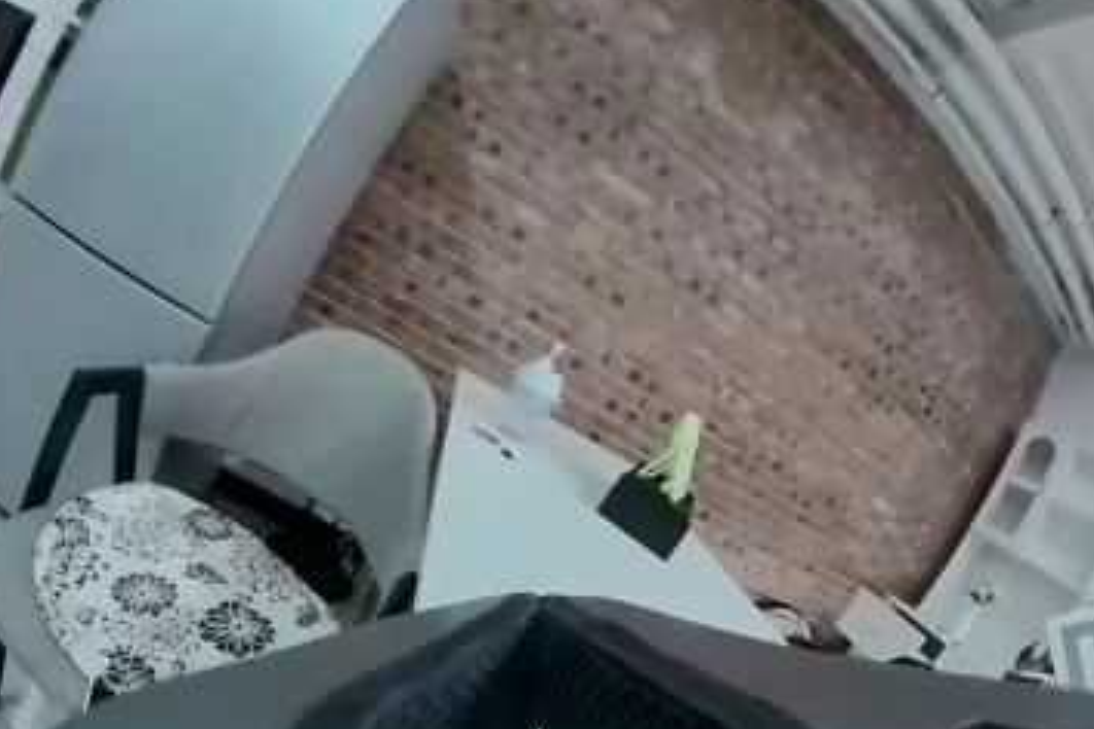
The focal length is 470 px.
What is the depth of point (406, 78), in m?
0.923
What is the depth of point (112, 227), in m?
0.609
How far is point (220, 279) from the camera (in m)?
0.671
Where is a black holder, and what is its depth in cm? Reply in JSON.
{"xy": [638, 508], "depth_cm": 73.9}
